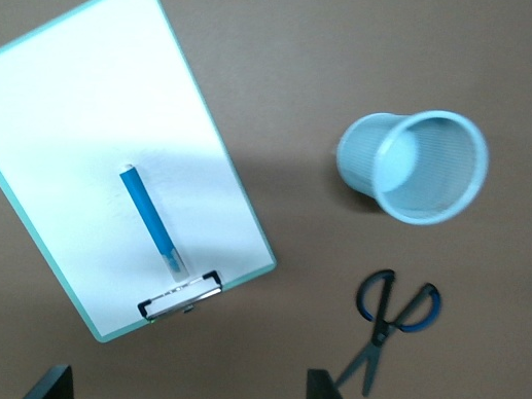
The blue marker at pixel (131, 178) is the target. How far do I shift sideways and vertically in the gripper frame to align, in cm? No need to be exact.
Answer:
left by 7 cm, then up by 9 cm
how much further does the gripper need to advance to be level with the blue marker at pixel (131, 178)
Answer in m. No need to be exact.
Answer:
0.24 m
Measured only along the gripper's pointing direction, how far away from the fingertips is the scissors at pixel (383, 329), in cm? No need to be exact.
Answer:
28 cm
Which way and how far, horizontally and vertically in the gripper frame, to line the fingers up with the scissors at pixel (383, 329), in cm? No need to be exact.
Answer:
right by 20 cm, then down by 8 cm
